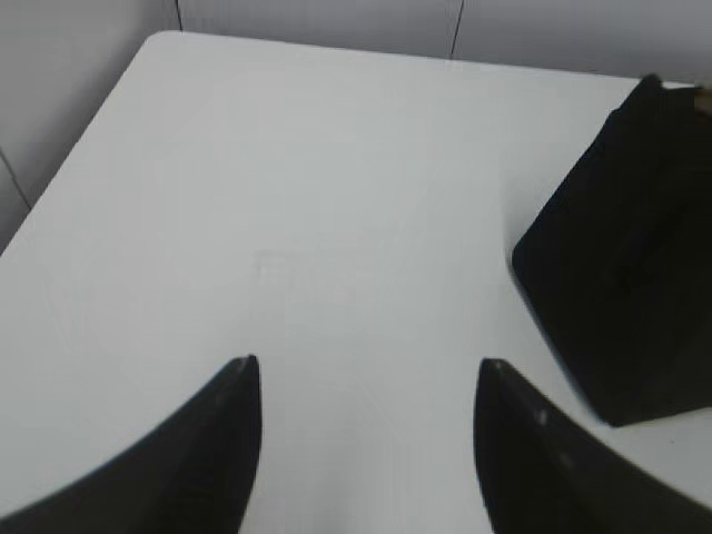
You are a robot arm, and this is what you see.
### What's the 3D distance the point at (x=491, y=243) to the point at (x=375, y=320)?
about 5.0 inches

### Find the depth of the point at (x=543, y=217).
about 14.9 inches

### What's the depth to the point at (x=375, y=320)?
about 15.1 inches

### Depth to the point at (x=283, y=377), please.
about 13.7 inches

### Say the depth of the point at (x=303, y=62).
about 23.7 inches

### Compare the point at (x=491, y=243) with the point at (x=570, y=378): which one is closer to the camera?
the point at (x=570, y=378)

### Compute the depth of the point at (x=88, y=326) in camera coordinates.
about 14.2 inches

